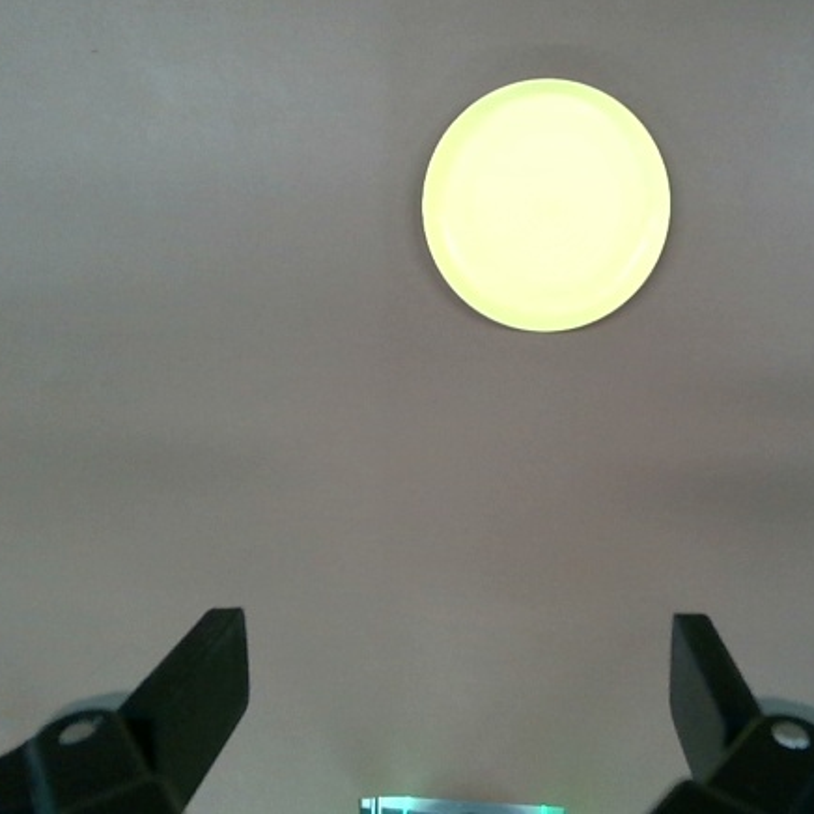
How much is the width of the yellow plate?
18.5 centimeters.

What depth does the camera see the yellow plate at?
54.7 centimeters.

